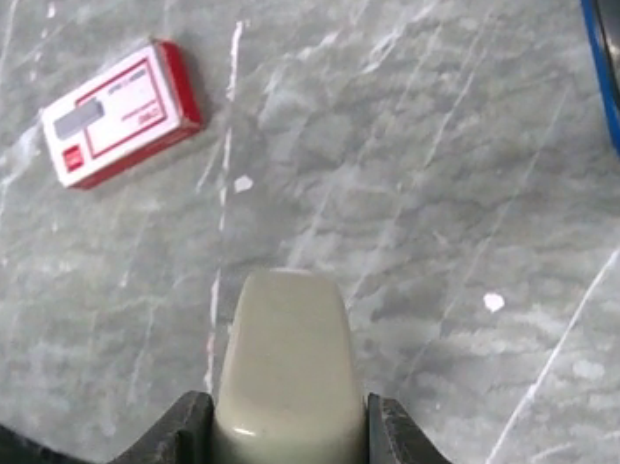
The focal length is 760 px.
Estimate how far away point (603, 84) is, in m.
0.242
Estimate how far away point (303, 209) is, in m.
0.300
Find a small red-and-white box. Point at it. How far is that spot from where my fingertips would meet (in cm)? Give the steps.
Where the fingertips would meet: at (296, 417), depth ~ 14.9 cm
Small red-and-white box: at (128, 114), depth ~ 31.2 cm
Ahead = object depth - fingertip depth = 31.2 - 14.9 = 16.3 cm
Right of the fingertips ~ -7.5 cm
Down from the fingertips ~ -10.4 cm
Total distance = sqrt(ahead**2 + right**2 + down**2) = sqrt(16.3**2 + (-7.5)**2 + (-10.4)**2) = 20.7 cm
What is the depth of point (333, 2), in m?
0.285
